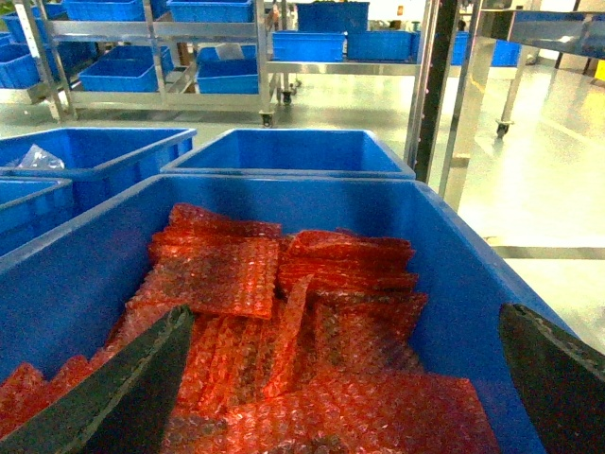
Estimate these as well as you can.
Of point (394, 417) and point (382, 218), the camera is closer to point (394, 417).
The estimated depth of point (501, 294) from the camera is 23.2 cm.
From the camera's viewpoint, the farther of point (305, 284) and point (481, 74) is point (481, 74).
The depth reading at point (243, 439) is 21.6 cm.
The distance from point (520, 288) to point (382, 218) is 27.6 cm.
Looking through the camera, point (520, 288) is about 23.0 cm away.
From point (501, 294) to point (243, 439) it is 17.6 cm.
